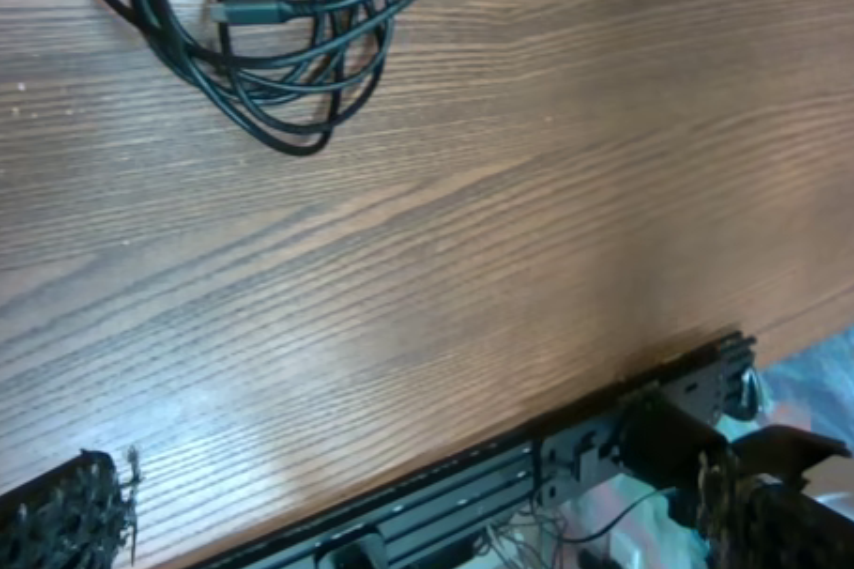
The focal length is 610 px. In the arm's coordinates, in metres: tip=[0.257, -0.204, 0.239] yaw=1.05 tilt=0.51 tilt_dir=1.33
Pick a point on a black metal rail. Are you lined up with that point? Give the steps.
Black metal rail: at (440, 485)
Going straight down, the gripper lands at: (184, 195)
Gap right in the picture ≈ 0.144 m
Gap up in the picture ≈ -0.213 m
Picture right, in the arm's axes = (cos(yaw), sin(yaw)) = (cos(1.05), sin(1.05)) = (0.498, 0.867)
Picture up, in the arm's axes = (-sin(yaw), cos(yaw)) = (-0.867, 0.498)
Move = gap right · picture right + gap up · picture up = 0.144 · (0.498, 0.867) + (-0.213) · (-0.867, 0.498) = (0.256, 0.019) m
Target = tip + move = (0.257, -0.204) + (0.256, 0.019) = (0.513, -0.185) m
Distance to move = √(0.256² + 0.019²) = 0.257 m
Lined up (within 0.02 m)? 0.257 ≥ 0.02, so no
